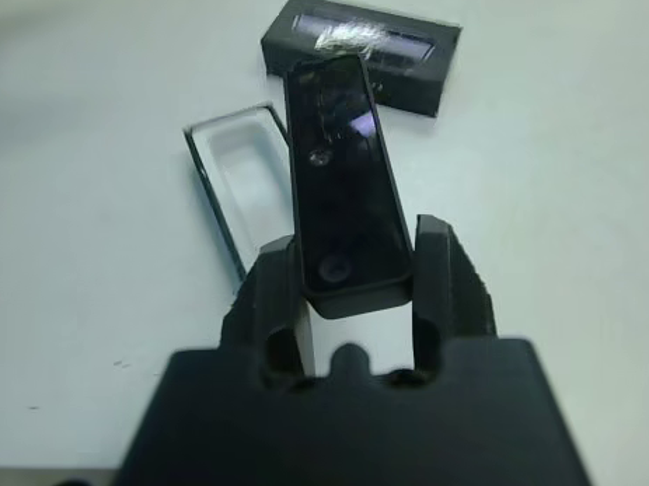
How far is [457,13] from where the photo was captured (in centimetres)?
29.9

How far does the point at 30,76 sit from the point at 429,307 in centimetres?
31.0

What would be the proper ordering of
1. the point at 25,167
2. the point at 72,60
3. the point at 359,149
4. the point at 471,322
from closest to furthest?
the point at 471,322
the point at 359,149
the point at 25,167
the point at 72,60

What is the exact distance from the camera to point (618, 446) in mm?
157

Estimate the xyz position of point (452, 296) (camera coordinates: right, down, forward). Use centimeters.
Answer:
(2.5, 1.1, 8.1)

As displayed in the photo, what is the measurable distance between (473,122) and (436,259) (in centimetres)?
18.5

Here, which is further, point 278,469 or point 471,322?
point 471,322

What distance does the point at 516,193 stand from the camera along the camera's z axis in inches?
8.63

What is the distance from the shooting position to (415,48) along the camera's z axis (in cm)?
24.1

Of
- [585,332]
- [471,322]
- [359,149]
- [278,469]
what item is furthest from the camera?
[585,332]

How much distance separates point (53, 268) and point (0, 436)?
7.5 centimetres

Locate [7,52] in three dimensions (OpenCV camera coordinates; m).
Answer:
(-0.209, -0.126, 0.292)

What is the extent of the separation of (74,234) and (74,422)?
9.1 centimetres

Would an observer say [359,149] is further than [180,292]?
No

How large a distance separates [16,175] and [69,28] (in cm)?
12.8

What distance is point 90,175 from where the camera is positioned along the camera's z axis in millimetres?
237

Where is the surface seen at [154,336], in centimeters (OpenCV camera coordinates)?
(-7.5, 4.2, 19.1)

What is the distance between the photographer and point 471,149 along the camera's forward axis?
236mm

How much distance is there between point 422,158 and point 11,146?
23.3 centimetres

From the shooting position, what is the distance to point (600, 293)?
18.9cm

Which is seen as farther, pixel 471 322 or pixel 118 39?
pixel 118 39

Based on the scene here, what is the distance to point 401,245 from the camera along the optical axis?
102mm

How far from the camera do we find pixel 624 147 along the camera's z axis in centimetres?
23.1
